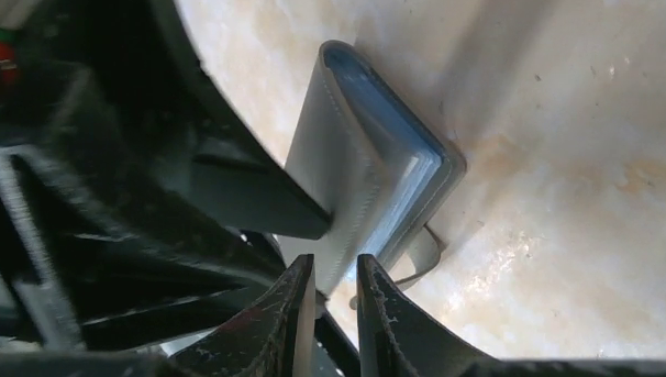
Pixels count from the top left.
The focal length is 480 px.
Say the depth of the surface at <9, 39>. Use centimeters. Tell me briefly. From where the picture was taken, the surface at <9, 39> is about 9.1 cm away.
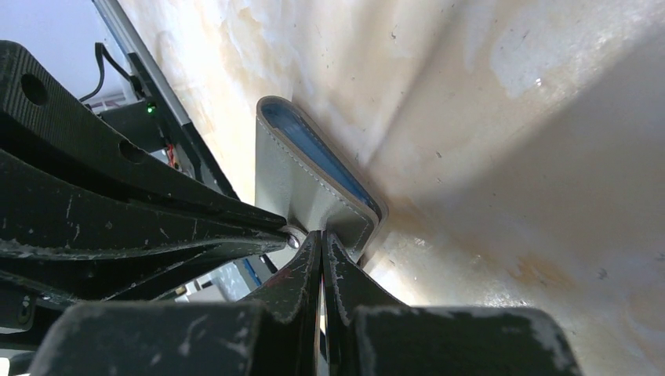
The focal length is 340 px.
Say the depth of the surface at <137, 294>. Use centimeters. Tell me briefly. From where the picture was taken, the surface at <137, 294> is about 14.2 cm away.
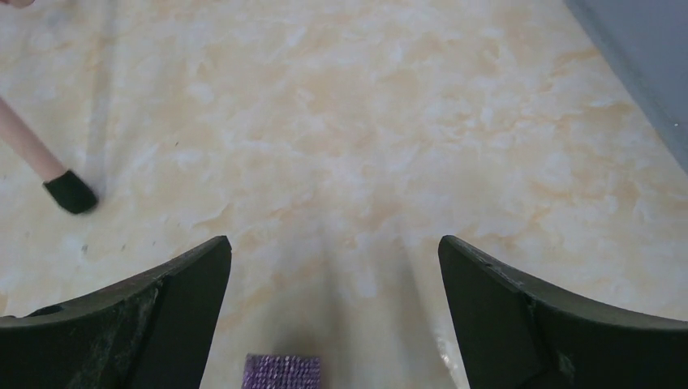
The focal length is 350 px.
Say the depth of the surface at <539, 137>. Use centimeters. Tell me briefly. From where the picture was taken, the surface at <539, 137> is about 23.2 cm away.
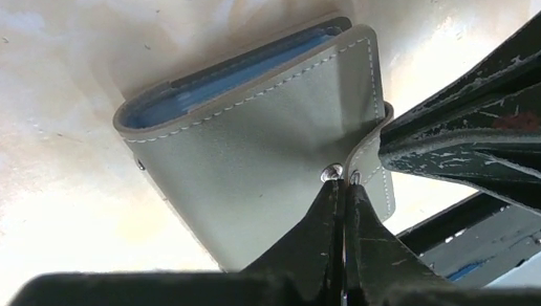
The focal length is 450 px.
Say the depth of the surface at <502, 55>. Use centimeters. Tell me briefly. From where the picture was taken, the surface at <502, 55> is about 10.2 cm away.
